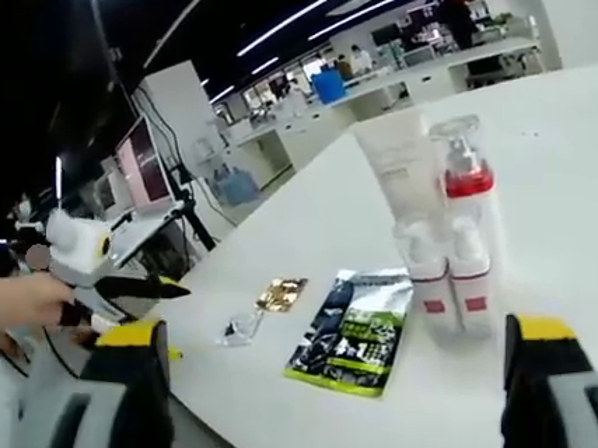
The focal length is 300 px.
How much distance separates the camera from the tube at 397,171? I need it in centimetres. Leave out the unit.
21.4

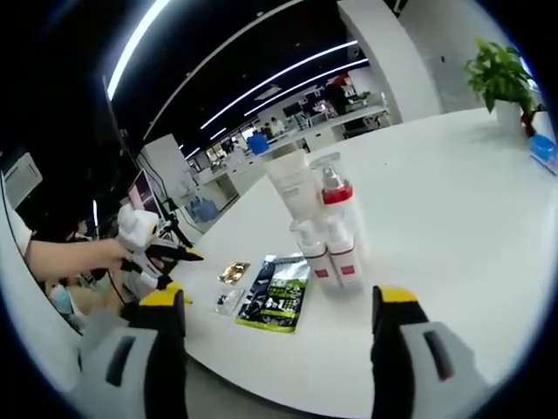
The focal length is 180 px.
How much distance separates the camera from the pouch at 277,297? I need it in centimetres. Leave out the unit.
26.7

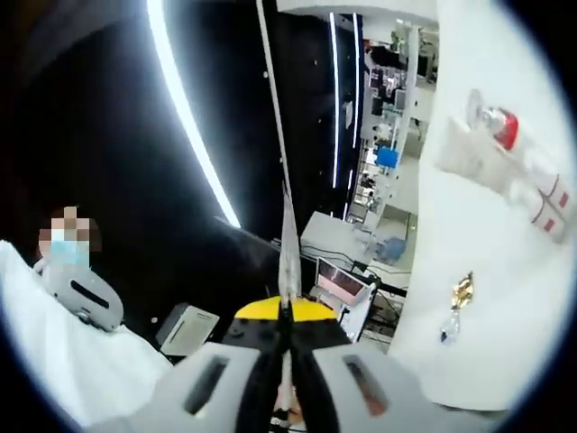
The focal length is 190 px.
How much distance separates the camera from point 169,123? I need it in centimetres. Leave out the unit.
145.1

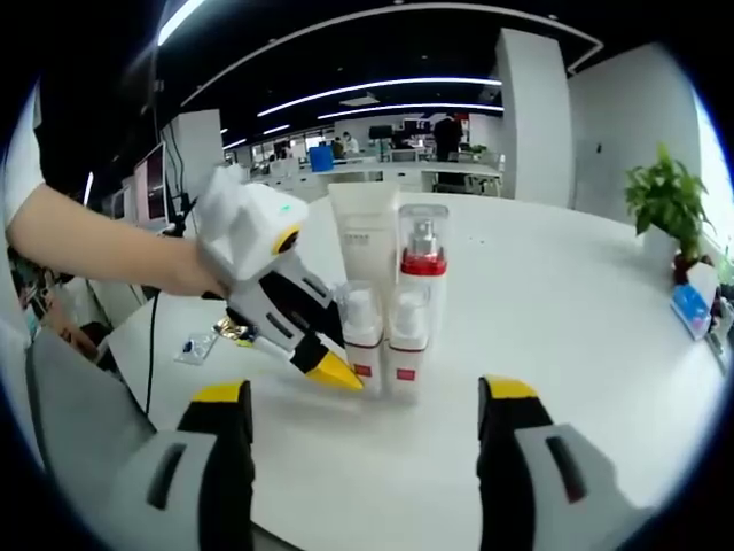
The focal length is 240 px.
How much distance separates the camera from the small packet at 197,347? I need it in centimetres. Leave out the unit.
28.7

